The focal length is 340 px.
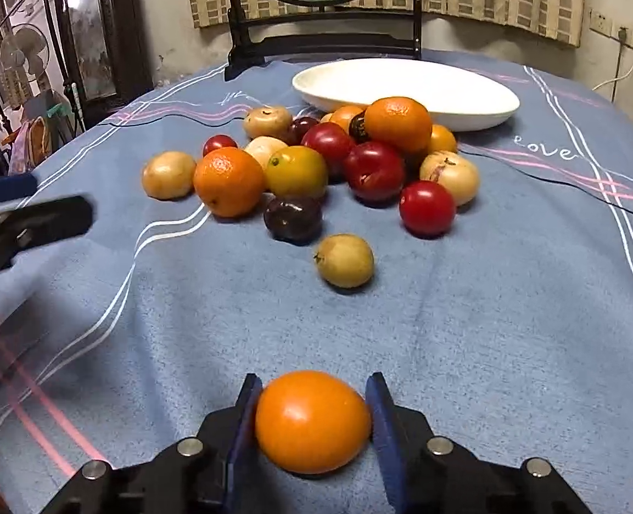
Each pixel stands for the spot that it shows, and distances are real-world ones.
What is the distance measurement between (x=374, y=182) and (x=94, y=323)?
0.599 ft

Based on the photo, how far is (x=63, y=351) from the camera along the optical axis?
135 mm

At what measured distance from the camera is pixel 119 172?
30.7 centimetres

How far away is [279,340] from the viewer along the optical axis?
0.140 metres

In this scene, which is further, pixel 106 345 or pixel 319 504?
pixel 106 345

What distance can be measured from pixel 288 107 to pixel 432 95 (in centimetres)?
17.8

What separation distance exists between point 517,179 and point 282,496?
25.6 cm

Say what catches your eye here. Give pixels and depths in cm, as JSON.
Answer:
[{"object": "blue striped tablecloth", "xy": [514, 323], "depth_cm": 13.3}, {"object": "small orange fruit", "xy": [313, 421], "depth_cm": 9.0}, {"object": "white plate", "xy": [486, 99], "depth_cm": 34.4}]

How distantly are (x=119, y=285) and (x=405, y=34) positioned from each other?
4.046 ft

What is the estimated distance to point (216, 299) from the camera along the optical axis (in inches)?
6.24

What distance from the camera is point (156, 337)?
0.415 ft

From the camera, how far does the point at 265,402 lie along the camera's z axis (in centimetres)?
9.9

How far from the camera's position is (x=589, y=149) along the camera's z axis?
267mm

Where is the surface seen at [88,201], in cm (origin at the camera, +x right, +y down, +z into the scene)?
(-9.9, -2.7, 12.2)

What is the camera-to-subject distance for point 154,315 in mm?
136

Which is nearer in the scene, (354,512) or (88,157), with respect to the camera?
(354,512)

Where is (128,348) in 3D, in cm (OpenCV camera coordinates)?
(-8.8, 4.1, 13.6)

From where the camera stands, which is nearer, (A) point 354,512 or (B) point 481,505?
(B) point 481,505
